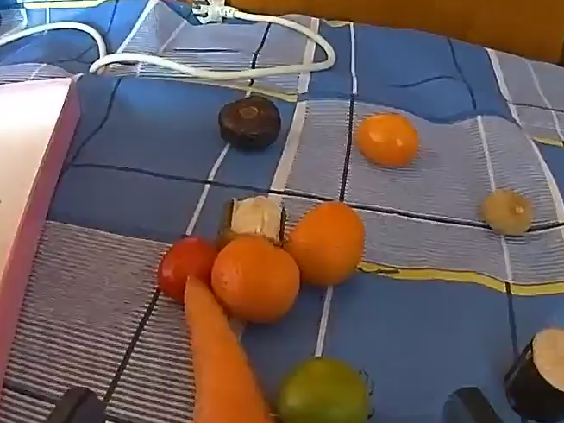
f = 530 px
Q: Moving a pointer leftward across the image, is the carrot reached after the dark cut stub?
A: yes
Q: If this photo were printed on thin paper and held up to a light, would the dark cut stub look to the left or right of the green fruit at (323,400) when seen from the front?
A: right
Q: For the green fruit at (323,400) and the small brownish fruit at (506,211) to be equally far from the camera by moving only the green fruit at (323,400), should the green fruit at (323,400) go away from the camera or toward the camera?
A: away from the camera
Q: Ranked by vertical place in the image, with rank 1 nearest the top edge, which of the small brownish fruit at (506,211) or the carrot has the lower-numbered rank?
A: the small brownish fruit
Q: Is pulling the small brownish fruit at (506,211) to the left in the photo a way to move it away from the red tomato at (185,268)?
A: no
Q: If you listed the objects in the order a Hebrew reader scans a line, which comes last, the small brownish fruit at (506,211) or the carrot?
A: the carrot
